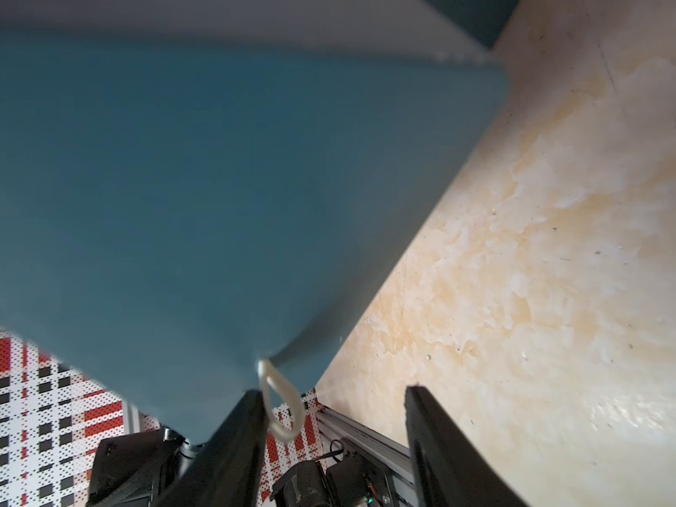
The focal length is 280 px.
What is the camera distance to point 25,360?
632mm

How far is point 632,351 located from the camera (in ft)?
0.500

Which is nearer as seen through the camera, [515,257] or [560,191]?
[560,191]

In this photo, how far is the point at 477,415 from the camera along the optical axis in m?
0.256

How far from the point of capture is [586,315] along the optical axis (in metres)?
0.169

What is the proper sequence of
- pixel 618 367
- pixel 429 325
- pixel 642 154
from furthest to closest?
pixel 429 325 > pixel 618 367 > pixel 642 154

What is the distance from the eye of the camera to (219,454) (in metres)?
0.067

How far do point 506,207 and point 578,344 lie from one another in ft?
0.294

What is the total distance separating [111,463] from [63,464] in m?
0.535

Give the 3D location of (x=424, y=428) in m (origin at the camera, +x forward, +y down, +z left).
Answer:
(0.080, 0.045, -0.024)

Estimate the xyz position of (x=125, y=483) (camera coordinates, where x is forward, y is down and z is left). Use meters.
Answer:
(0.284, 0.216, 0.215)

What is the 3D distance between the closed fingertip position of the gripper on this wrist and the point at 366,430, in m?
0.449

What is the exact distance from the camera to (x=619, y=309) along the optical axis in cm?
15.4

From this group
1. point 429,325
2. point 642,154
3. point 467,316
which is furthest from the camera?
point 429,325

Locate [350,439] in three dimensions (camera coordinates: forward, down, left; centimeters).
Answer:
(54.3, 32.9, -2.3)

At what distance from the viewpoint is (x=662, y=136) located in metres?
0.131

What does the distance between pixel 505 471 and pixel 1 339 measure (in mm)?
982

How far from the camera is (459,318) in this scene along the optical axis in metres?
0.258

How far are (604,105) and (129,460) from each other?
18.37 inches

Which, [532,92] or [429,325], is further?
[429,325]

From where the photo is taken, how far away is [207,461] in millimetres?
65

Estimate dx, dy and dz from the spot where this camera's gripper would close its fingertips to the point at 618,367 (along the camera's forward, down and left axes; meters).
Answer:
(0.063, 0.008, -0.154)

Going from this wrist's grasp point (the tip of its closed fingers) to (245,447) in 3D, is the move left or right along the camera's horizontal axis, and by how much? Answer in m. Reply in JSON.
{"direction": "left", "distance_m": 0.023}

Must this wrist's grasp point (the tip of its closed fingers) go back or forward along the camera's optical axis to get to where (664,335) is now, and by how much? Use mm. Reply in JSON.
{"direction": "forward", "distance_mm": 45}

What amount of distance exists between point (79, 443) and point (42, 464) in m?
0.065

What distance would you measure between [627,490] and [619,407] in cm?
4.5
